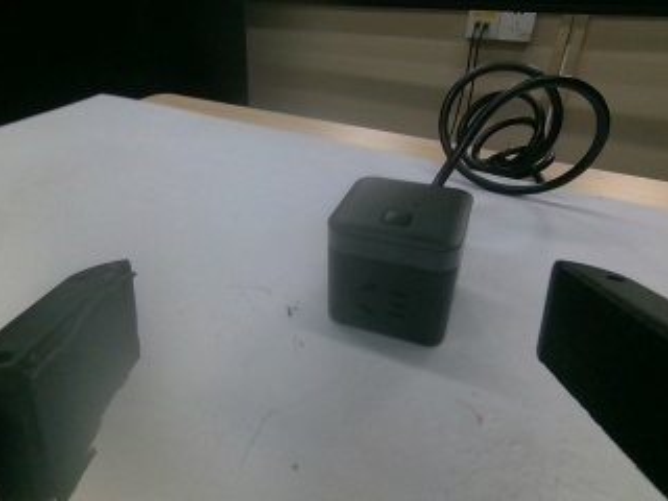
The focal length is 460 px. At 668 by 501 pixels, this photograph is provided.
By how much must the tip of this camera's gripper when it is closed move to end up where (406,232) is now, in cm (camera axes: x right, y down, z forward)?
(3.1, -1.4, 8.5)

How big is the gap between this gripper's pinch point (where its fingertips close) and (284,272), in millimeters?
159

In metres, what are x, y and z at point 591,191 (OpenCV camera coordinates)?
(0.217, -0.050, 0.403)

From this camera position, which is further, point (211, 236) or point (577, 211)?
point (577, 211)

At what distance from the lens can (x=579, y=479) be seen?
0.17m

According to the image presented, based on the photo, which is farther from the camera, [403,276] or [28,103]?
[28,103]

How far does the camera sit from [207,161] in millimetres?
408

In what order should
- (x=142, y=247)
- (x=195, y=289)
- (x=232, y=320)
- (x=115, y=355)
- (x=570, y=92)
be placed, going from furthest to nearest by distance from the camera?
1. (x=570, y=92)
2. (x=142, y=247)
3. (x=195, y=289)
4. (x=232, y=320)
5. (x=115, y=355)

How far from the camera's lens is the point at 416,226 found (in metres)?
0.20

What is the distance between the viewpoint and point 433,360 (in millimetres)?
215

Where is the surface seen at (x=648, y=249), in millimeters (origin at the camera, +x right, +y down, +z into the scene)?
(193, -1, 296)

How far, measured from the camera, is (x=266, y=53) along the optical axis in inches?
66.03

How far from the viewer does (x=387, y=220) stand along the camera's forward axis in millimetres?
207

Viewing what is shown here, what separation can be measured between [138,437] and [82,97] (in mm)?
943

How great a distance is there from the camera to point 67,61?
85.9 centimetres

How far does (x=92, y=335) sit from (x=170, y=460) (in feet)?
0.39

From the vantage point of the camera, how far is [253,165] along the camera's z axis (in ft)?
1.31

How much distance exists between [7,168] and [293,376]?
37.2cm

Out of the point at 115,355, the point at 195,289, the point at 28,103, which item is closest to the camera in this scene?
the point at 115,355

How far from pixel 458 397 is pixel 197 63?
1176mm

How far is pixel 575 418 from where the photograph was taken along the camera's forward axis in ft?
0.62

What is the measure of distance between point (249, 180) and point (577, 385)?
12.76 inches

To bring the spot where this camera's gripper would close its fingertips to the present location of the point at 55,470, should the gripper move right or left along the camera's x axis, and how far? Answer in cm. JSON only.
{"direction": "left", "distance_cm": 3.9}

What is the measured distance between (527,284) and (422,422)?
117mm

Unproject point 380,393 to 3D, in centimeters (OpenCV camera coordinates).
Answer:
(2.0, 6.2, 19.8)

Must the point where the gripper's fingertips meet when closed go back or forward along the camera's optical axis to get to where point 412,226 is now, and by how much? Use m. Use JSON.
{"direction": "forward", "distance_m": 0.090}

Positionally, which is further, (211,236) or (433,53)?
(433,53)
